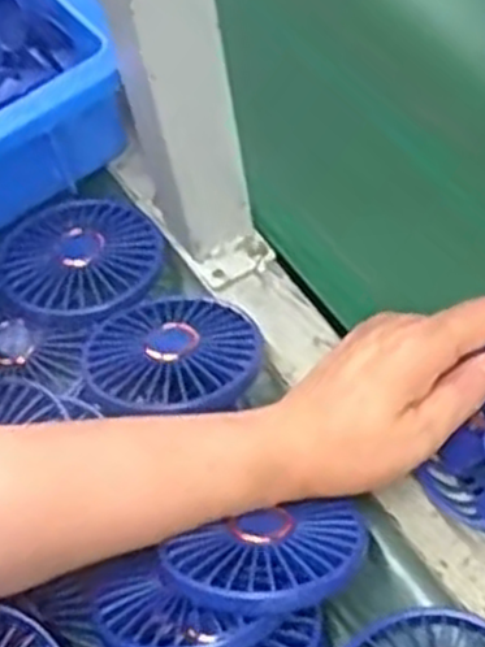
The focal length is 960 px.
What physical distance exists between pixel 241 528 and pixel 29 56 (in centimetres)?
31.6

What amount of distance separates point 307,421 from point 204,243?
15.3 centimetres

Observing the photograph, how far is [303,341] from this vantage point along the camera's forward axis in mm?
500

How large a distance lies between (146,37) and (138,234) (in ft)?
0.45

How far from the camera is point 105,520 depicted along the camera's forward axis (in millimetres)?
388

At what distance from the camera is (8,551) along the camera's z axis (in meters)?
0.37

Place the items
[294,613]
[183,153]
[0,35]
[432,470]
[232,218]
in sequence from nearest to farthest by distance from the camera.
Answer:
[294,613], [432,470], [183,153], [232,218], [0,35]

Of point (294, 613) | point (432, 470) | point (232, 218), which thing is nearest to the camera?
point (294, 613)

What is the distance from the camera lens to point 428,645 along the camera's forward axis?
40.0 centimetres

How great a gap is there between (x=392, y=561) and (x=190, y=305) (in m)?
0.17

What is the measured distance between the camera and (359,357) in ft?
1.39

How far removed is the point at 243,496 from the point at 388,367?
0.08 metres

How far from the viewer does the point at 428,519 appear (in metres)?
0.43

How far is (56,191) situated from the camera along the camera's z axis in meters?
0.56

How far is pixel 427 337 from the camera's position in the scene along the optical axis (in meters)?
0.41

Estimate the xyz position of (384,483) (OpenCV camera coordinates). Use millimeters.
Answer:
(63, 71, 421)

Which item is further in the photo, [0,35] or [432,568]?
[0,35]

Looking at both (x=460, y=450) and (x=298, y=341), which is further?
(x=298, y=341)

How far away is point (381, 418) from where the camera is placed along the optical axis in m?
0.40

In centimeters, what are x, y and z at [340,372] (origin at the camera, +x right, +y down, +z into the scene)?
(4.3, 2.2, 42.2)

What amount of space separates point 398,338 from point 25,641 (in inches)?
7.88

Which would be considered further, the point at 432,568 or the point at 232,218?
the point at 232,218

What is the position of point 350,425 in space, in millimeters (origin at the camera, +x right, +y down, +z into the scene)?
(46, 43, 404)
